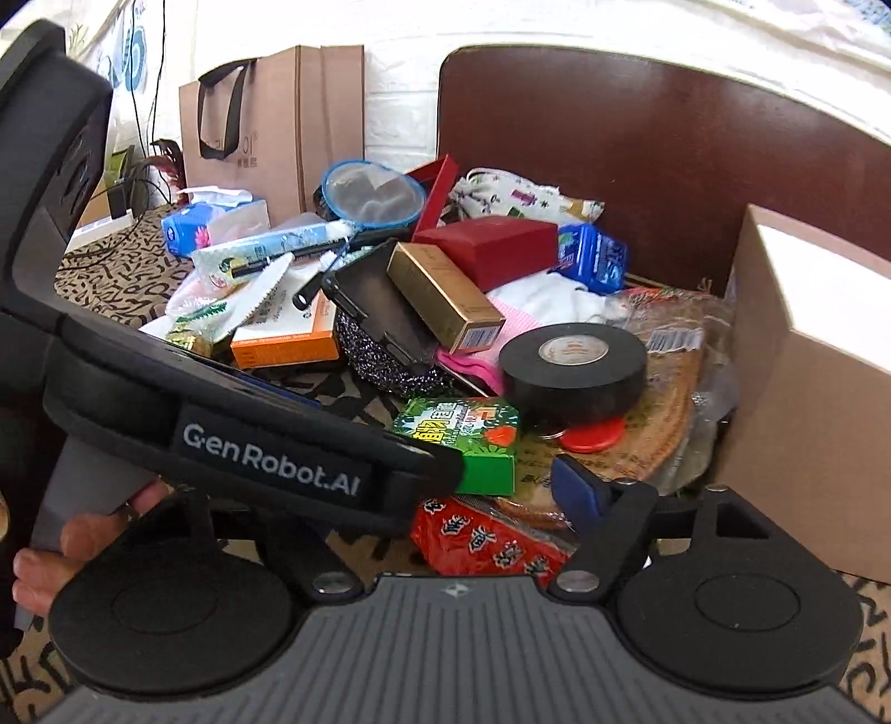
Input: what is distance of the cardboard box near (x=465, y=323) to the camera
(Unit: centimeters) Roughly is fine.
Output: Around 21 centimeters
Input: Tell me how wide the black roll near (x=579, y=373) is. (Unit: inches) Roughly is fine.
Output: Around 3 inches
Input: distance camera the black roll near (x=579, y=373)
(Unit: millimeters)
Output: Around 186 millimeters
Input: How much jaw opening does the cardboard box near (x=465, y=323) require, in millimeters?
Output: Around 37 millimeters
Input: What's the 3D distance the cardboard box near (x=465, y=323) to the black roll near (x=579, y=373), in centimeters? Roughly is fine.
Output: Around 6 centimeters
